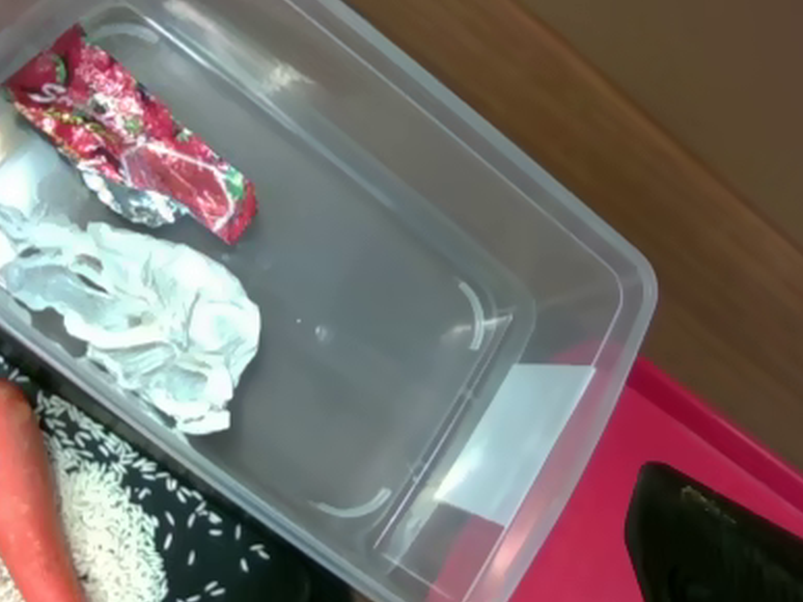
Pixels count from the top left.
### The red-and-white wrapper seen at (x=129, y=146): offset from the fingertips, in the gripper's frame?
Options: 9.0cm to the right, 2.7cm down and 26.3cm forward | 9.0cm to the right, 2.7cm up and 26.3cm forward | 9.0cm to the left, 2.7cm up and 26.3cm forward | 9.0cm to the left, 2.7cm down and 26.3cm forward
9.0cm to the left, 2.7cm down and 26.3cm forward

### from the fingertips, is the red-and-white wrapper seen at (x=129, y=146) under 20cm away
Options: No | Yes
No

